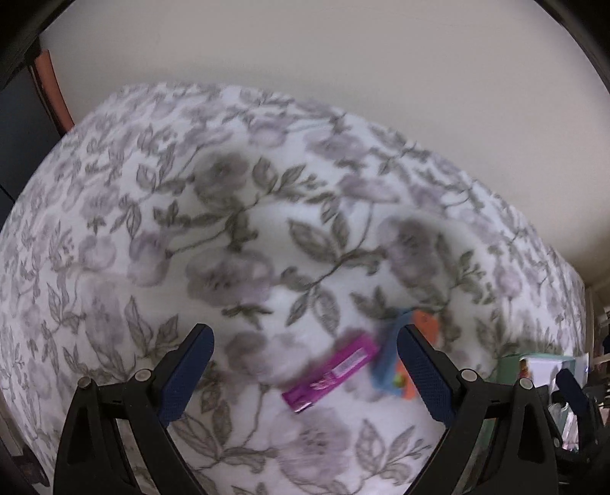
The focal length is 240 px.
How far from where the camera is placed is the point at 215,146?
0.242 meters

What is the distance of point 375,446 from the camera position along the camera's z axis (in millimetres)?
141

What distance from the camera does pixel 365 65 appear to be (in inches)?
8.96

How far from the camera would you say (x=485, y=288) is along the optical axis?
204 mm

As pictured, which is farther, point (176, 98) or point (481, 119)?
point (176, 98)

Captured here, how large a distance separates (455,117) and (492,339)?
0.289 metres

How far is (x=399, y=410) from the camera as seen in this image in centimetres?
15.4

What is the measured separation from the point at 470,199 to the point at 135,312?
40.2cm

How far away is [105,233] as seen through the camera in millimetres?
186

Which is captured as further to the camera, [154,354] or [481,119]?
[481,119]

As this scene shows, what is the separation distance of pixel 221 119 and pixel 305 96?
13.8 centimetres

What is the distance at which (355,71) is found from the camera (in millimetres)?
240

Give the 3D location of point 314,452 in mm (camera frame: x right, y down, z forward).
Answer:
(8, 148, 137)

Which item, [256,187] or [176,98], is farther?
[176,98]

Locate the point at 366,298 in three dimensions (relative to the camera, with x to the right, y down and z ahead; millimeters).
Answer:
(52, 31, 189)

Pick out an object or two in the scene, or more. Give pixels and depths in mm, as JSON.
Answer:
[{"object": "magenta bar-shaped pack", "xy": [330, 371], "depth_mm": 155}, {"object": "floral blanket", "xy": [267, 229], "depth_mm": 205}]

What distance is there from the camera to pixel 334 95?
0.935 ft

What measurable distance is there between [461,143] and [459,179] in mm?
57
